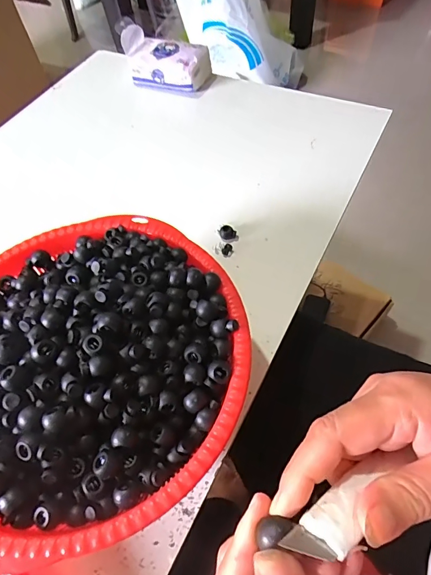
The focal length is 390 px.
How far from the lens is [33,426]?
0.23m

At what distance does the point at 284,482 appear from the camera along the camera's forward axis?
167 mm

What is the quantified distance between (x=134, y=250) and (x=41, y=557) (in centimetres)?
19.9

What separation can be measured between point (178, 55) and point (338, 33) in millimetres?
1516

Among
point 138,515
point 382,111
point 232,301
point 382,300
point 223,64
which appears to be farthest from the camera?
point 223,64

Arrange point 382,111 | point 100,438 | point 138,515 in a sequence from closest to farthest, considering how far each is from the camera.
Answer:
point 138,515, point 100,438, point 382,111

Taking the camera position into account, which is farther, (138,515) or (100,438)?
(100,438)

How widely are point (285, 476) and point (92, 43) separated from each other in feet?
7.03

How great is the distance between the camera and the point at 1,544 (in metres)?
0.21

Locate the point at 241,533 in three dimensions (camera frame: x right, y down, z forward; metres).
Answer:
(0.011, 0.103, 0.163)

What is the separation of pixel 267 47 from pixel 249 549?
53.45 inches

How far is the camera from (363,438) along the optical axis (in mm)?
165

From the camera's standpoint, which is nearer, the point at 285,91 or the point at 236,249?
the point at 236,249

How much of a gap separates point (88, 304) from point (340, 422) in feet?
0.58

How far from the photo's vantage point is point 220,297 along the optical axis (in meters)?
0.28

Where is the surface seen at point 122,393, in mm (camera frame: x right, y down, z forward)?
(-58, 66, 242)

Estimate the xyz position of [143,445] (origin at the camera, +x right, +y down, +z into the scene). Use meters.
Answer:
(-0.045, 0.099, 0.243)

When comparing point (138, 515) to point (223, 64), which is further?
point (223, 64)

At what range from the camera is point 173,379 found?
25.1cm

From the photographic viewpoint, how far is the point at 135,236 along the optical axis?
317 millimetres

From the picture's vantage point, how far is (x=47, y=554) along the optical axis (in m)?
0.21

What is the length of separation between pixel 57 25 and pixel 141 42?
1.47 metres

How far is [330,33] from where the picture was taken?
168.0 cm
